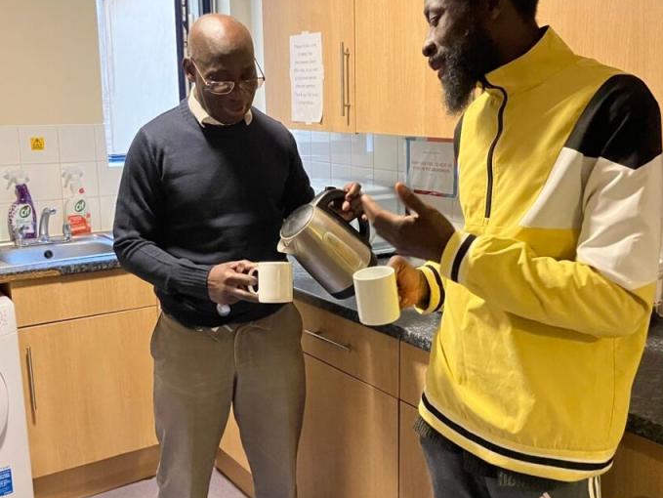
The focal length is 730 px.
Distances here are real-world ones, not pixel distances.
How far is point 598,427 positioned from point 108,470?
6.85ft

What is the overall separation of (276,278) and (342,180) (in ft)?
4.33

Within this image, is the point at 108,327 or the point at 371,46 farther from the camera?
the point at 108,327

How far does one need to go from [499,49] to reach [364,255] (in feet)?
1.64

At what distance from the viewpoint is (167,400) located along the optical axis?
1.85 metres

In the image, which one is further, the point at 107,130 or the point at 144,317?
the point at 107,130

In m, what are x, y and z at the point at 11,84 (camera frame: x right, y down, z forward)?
(-1.21, -0.62, 2.84)

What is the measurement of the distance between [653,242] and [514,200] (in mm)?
223

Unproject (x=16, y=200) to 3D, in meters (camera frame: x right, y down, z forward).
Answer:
(-1.20, -0.18, 2.86)

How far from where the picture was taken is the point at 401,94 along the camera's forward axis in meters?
1.96

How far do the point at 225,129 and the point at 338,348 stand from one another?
0.65 m

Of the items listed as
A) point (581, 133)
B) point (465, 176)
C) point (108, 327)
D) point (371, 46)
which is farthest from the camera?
point (108, 327)

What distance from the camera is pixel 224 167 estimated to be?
1788mm

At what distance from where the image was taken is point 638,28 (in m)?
1.35

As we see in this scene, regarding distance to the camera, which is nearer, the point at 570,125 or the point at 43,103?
the point at 570,125

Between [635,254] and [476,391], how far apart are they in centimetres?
36

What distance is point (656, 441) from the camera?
120 cm

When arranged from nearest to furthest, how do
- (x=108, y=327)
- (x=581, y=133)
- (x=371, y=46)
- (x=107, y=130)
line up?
(x=581, y=133)
(x=371, y=46)
(x=108, y=327)
(x=107, y=130)

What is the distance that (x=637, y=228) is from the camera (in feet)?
3.34

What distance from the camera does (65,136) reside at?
116 inches

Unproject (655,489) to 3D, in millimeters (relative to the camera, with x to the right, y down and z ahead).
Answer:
(560, 416, 1226)

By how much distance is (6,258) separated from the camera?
2732 millimetres

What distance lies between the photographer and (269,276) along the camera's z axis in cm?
151
